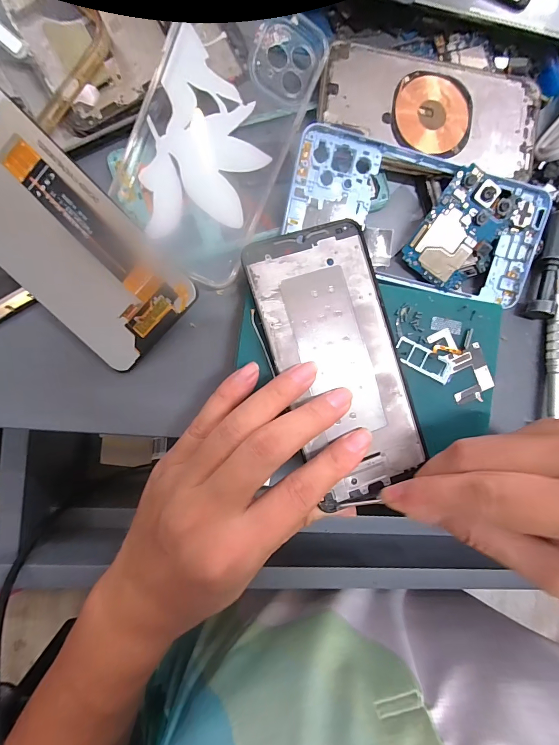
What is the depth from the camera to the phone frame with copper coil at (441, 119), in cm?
21.5
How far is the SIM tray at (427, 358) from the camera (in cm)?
21.3
